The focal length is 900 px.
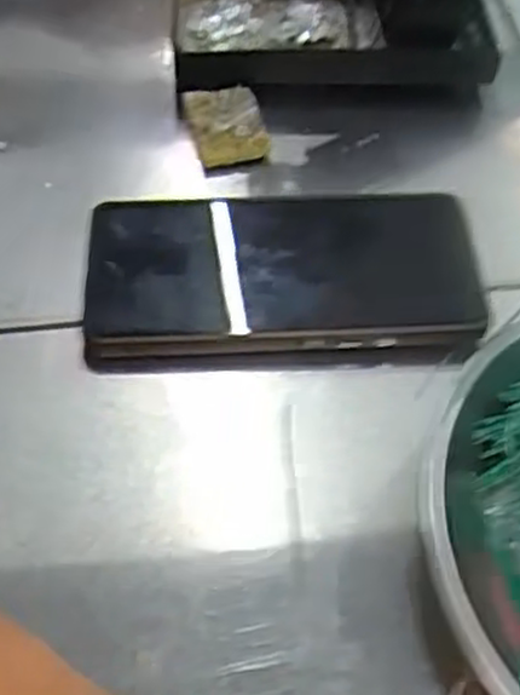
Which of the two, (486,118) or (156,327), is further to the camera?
(486,118)

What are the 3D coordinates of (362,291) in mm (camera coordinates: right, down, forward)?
(42, -23, 368)

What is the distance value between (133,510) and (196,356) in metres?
0.070

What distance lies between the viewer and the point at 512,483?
0.321 meters

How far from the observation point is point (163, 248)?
37.8 centimetres

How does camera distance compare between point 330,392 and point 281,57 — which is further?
point 281,57

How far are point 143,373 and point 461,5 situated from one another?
255 mm

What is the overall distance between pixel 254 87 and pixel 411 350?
17.4 centimetres

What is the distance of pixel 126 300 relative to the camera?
1.200ft

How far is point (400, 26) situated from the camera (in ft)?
1.498

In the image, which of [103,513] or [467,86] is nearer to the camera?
[103,513]

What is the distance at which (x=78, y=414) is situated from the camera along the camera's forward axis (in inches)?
13.73

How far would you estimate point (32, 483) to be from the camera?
33.1 cm

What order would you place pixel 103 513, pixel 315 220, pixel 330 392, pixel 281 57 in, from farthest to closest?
pixel 281 57, pixel 315 220, pixel 330 392, pixel 103 513

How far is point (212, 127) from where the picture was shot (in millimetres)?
436

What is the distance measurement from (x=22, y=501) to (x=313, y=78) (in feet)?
0.839

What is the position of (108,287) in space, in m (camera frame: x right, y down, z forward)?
(-0.062, -0.025, 0.371)

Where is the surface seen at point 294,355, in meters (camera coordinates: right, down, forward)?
(0.014, 0.003, 0.366)

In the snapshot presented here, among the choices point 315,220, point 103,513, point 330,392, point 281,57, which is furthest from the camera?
point 281,57

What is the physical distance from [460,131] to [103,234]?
0.215 metres

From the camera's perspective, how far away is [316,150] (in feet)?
1.608

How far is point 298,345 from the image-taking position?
0.359 metres

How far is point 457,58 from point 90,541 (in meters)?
0.297
